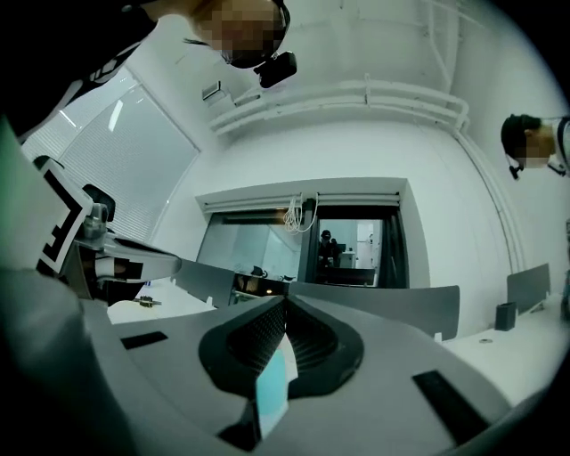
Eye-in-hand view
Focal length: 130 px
Measured from the camera, the surface at (368, 255) is 1.2 m away.
The surface at (333, 130) has a depth from the camera of 1.2 m.
Comparing the surface at (353, 167) with the surface at (262, 227), the nearer to the camera is the surface at (353, 167).
The camera sees the surface at (373, 144) at a depth of 1.0 m.
The distance of the surface at (240, 234) from the surface at (262, 227) is about 0.3 m.
As the crow flies, the surface at (353, 167) to the surface at (333, 130) is 0.7 m.
Between the surface at (240, 234) and the surface at (380, 249), the one more in the foreground is the surface at (380, 249).
